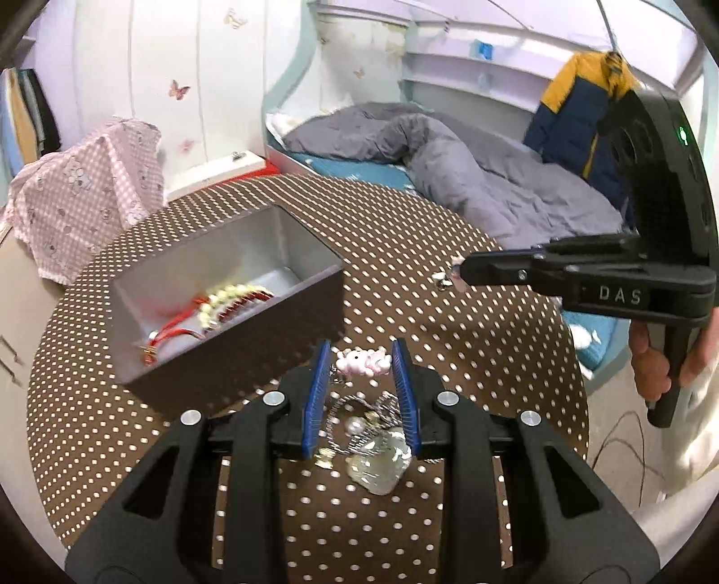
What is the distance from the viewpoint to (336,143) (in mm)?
1190

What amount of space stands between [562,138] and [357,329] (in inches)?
55.48

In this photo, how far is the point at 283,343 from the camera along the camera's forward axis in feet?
0.496

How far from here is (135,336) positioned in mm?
139

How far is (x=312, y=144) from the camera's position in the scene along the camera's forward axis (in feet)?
4.011

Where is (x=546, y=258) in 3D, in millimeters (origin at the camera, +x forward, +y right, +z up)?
(118, 94, 11)

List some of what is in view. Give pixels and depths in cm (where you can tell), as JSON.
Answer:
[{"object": "pink charm", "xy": [364, 362], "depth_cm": 11.8}, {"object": "pearl bracelet", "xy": [225, 299]}, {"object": "clear stone", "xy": [382, 465]}, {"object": "dark box", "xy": [252, 335], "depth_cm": 13.0}]

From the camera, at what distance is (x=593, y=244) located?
0.425 ft

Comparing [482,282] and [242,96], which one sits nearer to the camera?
[482,282]

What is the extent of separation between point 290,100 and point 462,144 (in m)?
1.131

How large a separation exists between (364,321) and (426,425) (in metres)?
0.138

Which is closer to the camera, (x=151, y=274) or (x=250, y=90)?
(x=151, y=274)

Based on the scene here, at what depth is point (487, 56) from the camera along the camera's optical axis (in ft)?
3.797

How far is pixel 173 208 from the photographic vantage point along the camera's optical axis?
326 mm

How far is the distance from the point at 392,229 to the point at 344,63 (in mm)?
1790

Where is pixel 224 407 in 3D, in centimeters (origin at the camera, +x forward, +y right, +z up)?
(14.7, -8.6, -8.1)

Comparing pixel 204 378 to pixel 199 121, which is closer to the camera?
pixel 204 378

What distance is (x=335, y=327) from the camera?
7.05 inches
